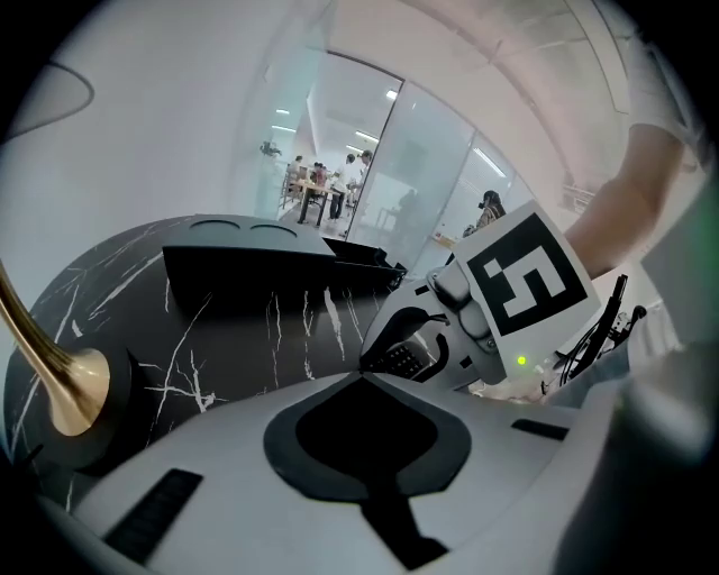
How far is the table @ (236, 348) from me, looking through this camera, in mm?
About 151 millimeters from the camera.
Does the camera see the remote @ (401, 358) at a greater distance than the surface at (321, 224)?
No.
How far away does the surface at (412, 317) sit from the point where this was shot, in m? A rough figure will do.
0.16 meters, roughly.
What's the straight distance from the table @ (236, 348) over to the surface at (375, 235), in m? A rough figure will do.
roughly 2.21 meters
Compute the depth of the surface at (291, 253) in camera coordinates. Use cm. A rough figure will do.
Looks like 22 centimeters.
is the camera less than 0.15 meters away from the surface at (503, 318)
Yes.
